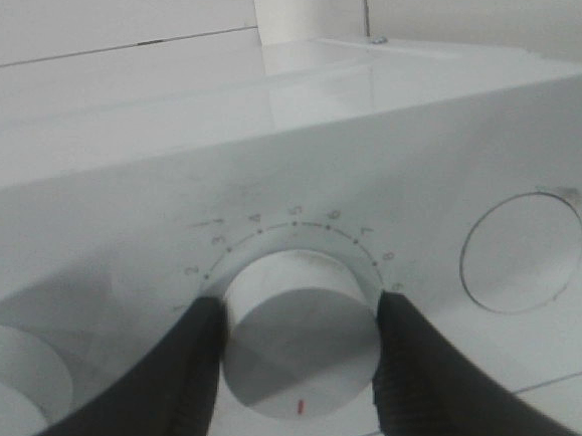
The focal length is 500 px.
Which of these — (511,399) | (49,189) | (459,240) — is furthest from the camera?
(459,240)

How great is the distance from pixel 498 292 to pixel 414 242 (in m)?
0.03

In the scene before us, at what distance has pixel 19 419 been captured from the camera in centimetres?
10.9

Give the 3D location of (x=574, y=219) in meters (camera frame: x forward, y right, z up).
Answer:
(0.132, 0.074, 0.000)

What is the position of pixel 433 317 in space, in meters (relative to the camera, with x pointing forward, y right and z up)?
(0.136, 0.039, -0.027)

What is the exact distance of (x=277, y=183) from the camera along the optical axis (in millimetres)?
113

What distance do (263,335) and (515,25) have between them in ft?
0.53

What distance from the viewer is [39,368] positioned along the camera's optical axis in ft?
0.37

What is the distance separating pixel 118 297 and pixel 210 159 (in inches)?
1.52

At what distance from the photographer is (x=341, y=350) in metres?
0.11

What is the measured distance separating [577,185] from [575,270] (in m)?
0.03

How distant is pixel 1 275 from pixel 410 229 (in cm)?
9.3

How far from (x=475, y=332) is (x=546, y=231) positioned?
33 mm

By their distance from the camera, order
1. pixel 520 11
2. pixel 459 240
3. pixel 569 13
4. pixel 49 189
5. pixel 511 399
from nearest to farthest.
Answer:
1. pixel 511 399
2. pixel 49 189
3. pixel 459 240
4. pixel 569 13
5. pixel 520 11

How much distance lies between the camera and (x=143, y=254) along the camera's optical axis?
4.47 inches

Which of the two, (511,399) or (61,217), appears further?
(61,217)

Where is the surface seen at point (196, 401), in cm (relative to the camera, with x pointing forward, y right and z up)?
(9.7, -1.8, -3.5)

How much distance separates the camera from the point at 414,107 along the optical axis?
114mm

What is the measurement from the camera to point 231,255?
11.7 centimetres

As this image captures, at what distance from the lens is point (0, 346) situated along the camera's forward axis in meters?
0.11

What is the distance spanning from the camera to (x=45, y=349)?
0.376 ft

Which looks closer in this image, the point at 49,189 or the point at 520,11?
the point at 49,189

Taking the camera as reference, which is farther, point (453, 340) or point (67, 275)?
point (453, 340)
